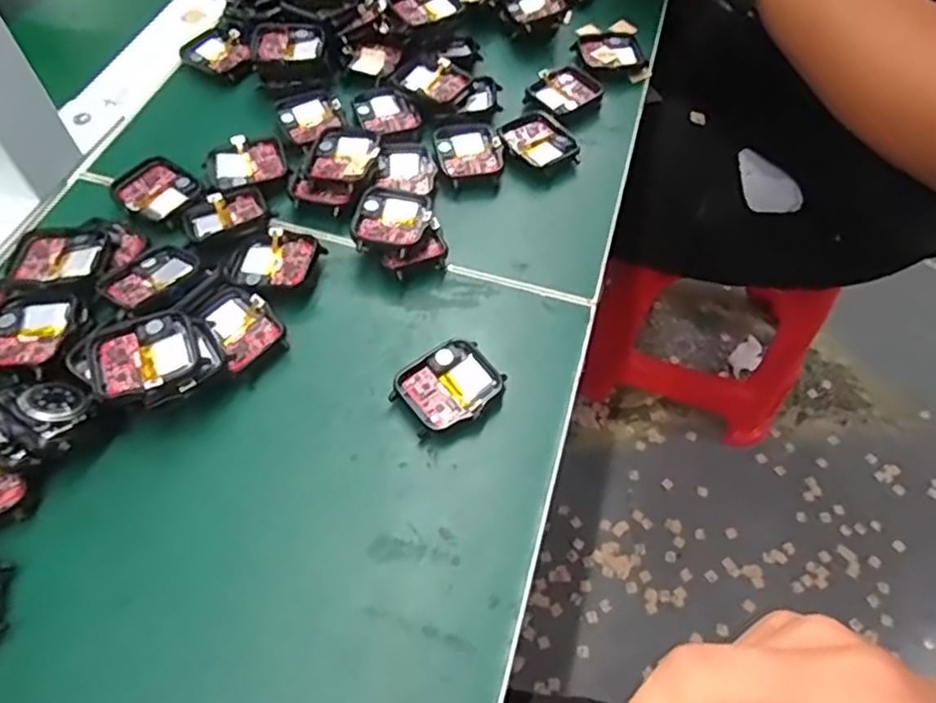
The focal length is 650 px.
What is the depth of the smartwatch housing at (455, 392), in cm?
30.0
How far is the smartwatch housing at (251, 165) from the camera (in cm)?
36.9
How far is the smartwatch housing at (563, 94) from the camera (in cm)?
41.8
